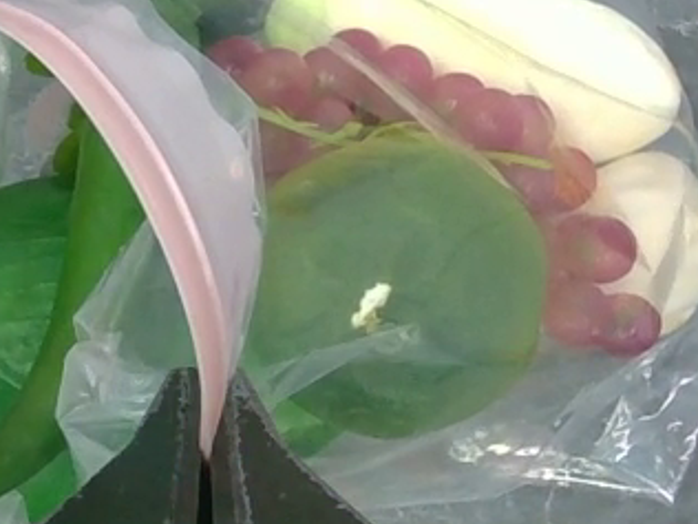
What is the direct line distance between the spot at x=184, y=405 and the spot at x=215, y=376 (cm)?
Answer: 0.7 centimetres
Which one is deeper in the image, the spot at x=184, y=405 or the spot at x=606, y=60?
[A] the spot at x=606, y=60
[B] the spot at x=184, y=405
Answer: [A]
camera distance: the spot at x=210, y=177 less than the spot at x=184, y=410?
[A] Yes
[B] No
Answer: [B]
Estimate depth: the spot at x=593, y=166.
[A] 20.5 centimetres
[B] 28.8 centimetres
[C] 14.6 centimetres
Answer: [B]
How far is the spot at x=184, y=410 from the spot at x=210, y=177?
[A] 3.8 centimetres
[B] 2.5 centimetres
Answer: [A]
What's the distance from my viewpoint to the spot at x=464, y=12?
[A] 6.2 centimetres
[B] 2.9 centimetres
[C] 28.9 centimetres
[D] 13.4 centimetres
Answer: [C]
